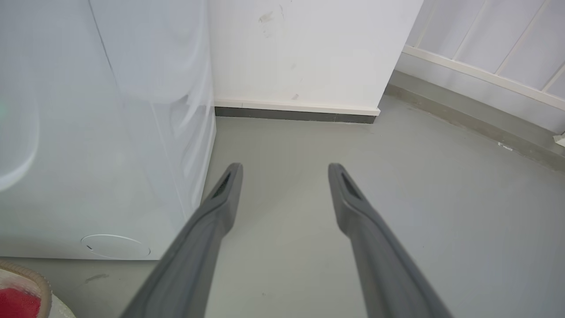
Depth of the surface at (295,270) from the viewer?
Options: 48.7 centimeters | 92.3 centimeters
48.7 centimeters
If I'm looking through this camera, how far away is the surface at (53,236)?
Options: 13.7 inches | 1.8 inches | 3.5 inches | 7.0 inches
13.7 inches
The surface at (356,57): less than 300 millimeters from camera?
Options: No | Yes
No
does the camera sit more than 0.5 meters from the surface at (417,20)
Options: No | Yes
Yes
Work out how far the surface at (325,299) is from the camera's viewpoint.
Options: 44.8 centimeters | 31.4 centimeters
44.8 centimeters
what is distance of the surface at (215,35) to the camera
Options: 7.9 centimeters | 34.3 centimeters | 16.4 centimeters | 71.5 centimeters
71.5 centimeters
